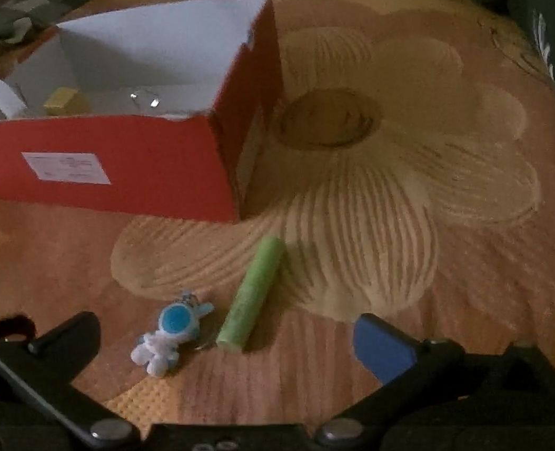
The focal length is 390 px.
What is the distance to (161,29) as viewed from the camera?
1.269 feet

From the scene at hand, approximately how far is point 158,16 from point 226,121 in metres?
0.228

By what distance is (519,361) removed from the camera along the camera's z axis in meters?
0.076

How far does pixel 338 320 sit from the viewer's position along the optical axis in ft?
0.742

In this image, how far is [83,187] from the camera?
11.56 inches

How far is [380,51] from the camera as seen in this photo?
44.5cm

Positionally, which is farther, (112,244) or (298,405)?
(112,244)

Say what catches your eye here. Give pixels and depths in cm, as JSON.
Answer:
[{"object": "flowered bedspread", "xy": [394, 191], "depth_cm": 29.3}, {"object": "green tube", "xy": [252, 292], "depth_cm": 23.4}, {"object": "yellow block", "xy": [60, 99], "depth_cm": 32.2}]

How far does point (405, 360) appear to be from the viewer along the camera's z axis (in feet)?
0.318

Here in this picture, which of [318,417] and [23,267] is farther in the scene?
[23,267]

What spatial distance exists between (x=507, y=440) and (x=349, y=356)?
163 millimetres

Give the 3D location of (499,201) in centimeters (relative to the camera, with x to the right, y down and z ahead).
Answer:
(17.7, -1.9, 27.5)

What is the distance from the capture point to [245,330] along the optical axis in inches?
8.63

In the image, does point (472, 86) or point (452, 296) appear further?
point (472, 86)

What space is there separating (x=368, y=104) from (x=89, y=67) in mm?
346

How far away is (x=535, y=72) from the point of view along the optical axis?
0.404 m

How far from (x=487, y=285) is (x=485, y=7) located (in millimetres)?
566

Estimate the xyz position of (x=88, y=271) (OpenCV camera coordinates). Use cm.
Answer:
(-14.2, 3.5, 27.1)
